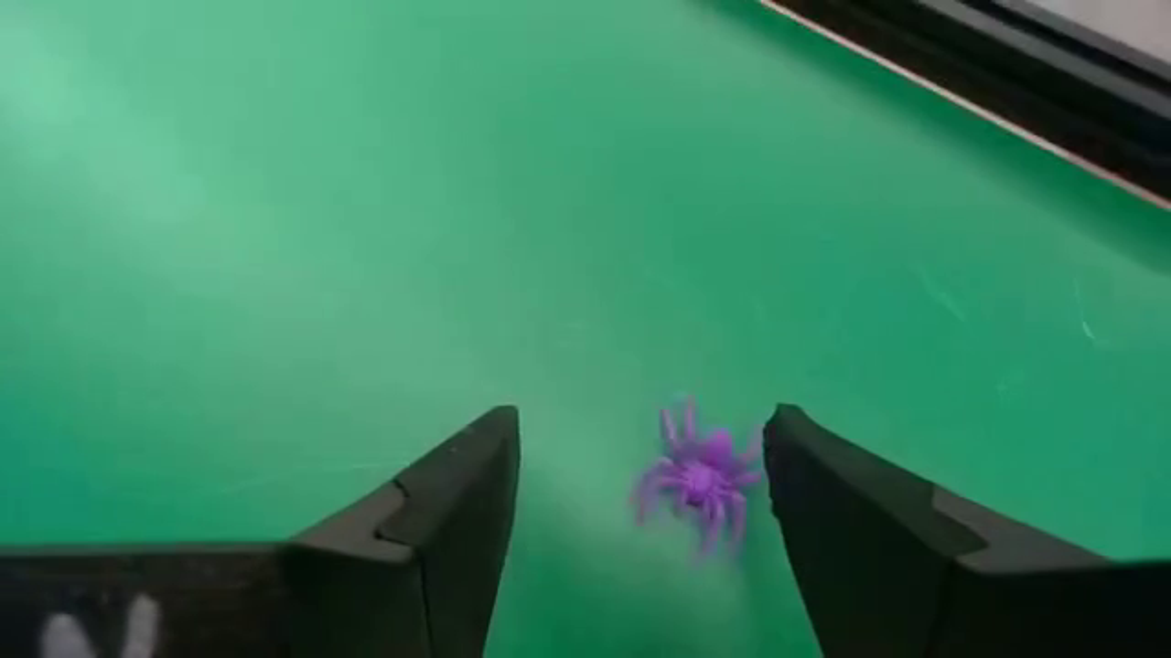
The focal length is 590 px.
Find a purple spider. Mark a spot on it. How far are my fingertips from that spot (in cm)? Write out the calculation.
Where the fingertips would meet: pixel (647, 431), depth ~ 10.9 cm
Purple spider: pixel (699, 477), depth ~ 12.4 cm
Forward = object depth - fingertip depth = 12.4 - 10.9 = 1.5 cm
Right of the fingertips ~ 1.2 cm
Down from the fingertips ~ 1.2 cm
Distance = sqrt(forward**2 + right**2 + down**2) = sqrt(1.5**2 + 1.2**2 + 1.2**2) = 2.3 cm
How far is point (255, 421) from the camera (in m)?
0.133
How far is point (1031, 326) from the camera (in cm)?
13.6
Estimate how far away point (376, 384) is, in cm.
13.6
